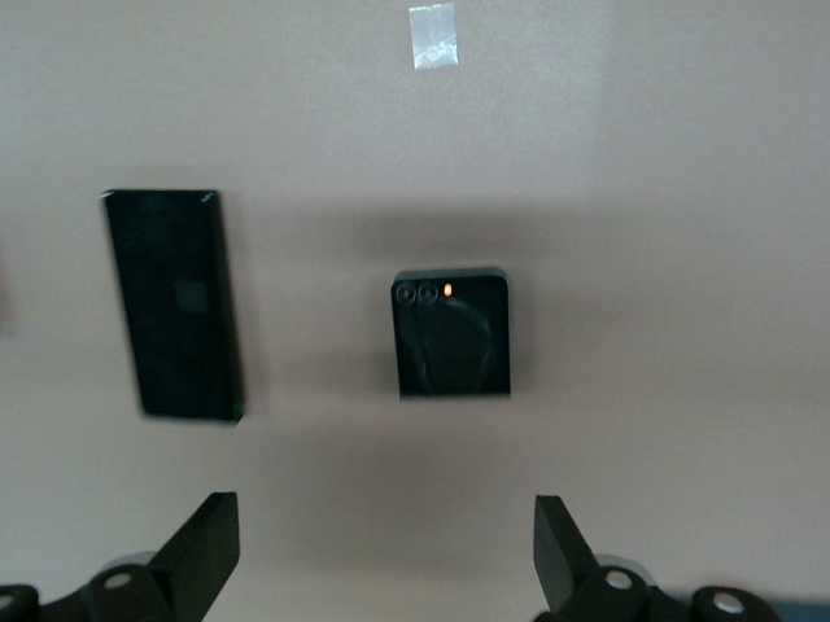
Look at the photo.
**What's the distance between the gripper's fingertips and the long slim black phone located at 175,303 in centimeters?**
22.7 cm

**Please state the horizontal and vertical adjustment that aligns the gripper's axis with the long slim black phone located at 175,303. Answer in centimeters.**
left by 14.7 cm, up by 5.6 cm

